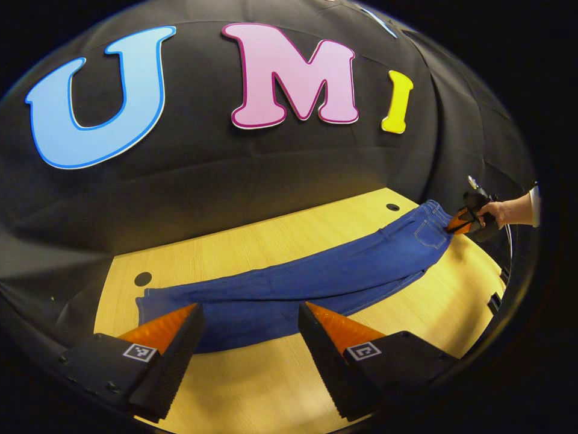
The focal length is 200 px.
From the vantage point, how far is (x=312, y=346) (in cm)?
10.5

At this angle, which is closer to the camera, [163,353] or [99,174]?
[163,353]

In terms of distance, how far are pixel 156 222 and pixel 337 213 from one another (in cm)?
53.4

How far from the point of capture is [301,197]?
56.3cm

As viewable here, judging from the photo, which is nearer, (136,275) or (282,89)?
(282,89)

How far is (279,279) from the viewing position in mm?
403

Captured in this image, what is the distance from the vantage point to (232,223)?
52.1cm

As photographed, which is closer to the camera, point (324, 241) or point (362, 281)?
point (362, 281)

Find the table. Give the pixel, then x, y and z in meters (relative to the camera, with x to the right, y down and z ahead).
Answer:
(257, 247), at (-0.079, 0.090, 0.491)

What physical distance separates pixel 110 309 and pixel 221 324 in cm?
31.5

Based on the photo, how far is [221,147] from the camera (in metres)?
0.342

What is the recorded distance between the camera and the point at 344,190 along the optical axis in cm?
63.1

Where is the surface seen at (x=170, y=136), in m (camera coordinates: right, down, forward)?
(-0.205, -0.170, 0.272)

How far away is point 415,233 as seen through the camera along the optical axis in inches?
20.51

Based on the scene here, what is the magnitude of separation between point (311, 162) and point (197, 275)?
1.406 ft

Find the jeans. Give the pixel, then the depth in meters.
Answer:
[298, 284], 0.392 meters

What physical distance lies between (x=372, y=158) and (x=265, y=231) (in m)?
0.440

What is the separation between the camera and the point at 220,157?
1.169 feet

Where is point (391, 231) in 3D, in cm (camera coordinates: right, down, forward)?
(31.5, 4.6, 53.1)
